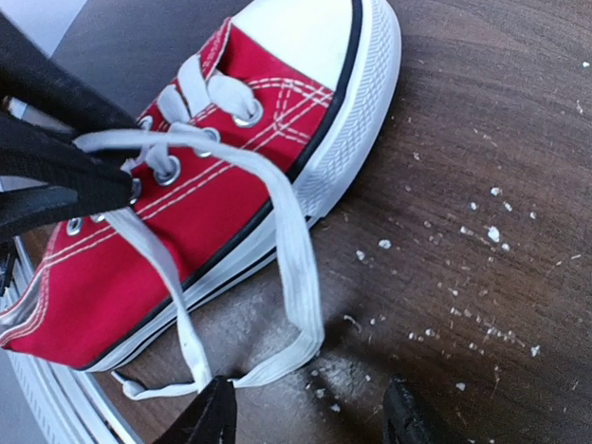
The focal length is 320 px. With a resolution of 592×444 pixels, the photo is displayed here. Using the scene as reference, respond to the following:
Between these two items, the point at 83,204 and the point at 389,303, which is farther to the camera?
the point at 389,303

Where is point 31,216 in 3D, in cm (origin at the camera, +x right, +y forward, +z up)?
(-7.9, 7.4, 0.1)

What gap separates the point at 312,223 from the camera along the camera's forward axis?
0.12 m

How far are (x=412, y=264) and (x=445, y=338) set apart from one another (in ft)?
0.10

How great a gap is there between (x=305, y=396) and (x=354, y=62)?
12.2 centimetres

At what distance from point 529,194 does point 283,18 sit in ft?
0.36

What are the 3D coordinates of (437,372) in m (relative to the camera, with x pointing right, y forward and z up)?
(0.049, 0.096, -0.053)

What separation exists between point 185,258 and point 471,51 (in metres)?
0.14

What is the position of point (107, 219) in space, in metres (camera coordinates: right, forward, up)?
(-0.062, 0.094, 0.001)

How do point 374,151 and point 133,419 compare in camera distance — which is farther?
point 133,419

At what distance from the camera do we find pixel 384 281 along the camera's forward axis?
0.365 feet

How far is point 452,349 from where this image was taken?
0.10 meters

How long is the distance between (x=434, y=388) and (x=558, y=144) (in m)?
0.10

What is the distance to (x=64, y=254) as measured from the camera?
9.9 centimetres

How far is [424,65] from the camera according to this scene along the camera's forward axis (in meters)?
0.12

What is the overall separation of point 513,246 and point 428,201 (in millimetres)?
35

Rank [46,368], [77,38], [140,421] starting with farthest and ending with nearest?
[77,38], [46,368], [140,421]

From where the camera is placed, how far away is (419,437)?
2.38 inches

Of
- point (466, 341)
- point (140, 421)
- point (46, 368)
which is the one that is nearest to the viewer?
point (466, 341)

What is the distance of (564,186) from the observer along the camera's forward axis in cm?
8.8

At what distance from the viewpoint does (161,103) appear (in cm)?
11.1

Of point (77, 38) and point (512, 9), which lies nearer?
point (512, 9)

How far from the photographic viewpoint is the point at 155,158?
0.317 feet
